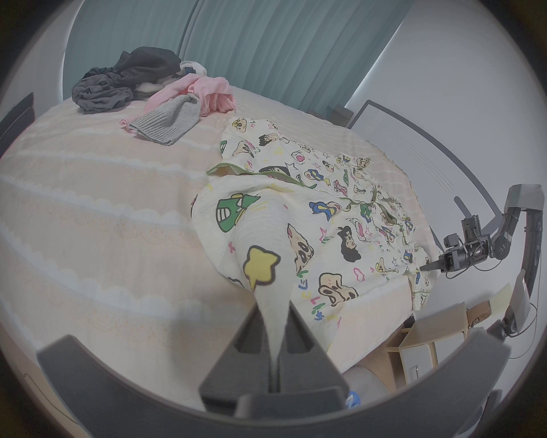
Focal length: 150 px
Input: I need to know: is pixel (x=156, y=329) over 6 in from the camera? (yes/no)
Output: No.
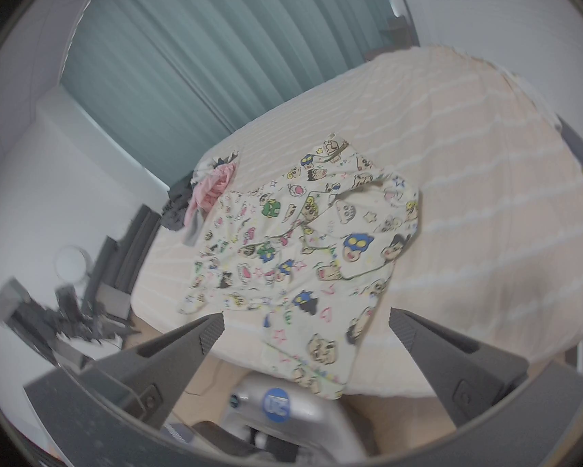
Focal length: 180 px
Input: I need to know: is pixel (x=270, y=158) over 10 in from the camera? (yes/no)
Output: Yes.
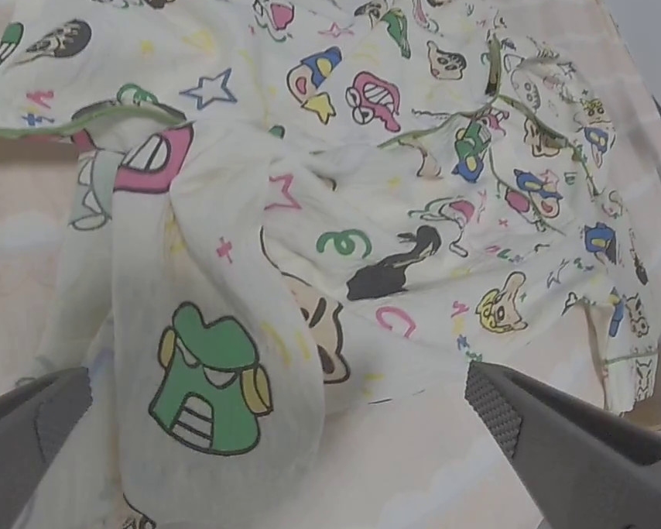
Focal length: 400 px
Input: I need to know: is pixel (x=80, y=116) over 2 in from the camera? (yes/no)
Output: Yes.
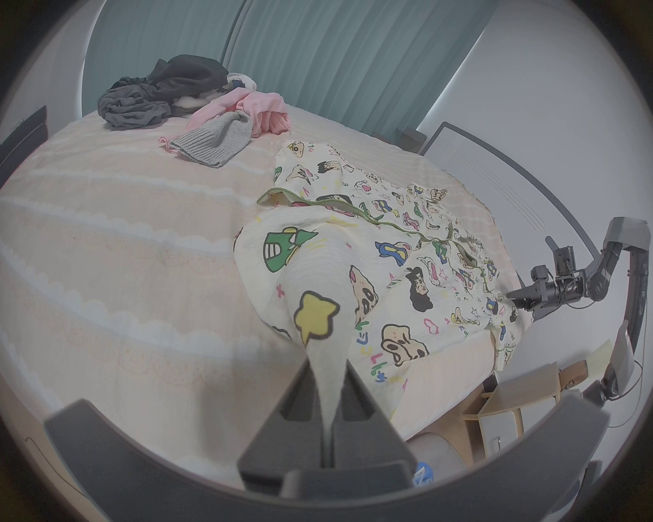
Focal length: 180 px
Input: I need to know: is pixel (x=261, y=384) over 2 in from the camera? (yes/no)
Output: Yes.
